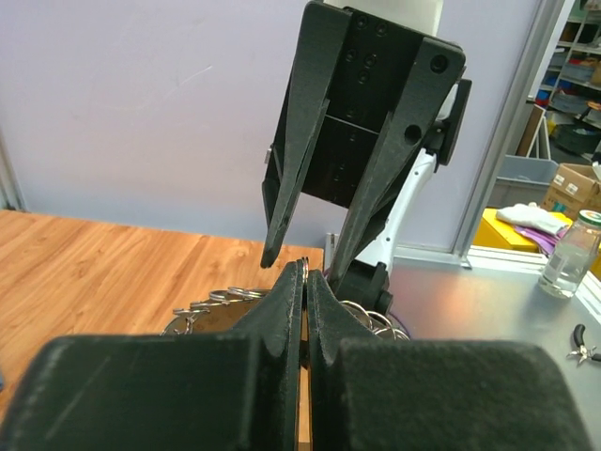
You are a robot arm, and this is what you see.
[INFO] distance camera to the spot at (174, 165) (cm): 77.3
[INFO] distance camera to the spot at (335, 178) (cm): 21.3
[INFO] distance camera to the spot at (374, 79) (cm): 18.2
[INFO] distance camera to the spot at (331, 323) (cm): 8.6
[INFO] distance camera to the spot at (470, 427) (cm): 3.0
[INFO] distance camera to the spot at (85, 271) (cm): 64.4
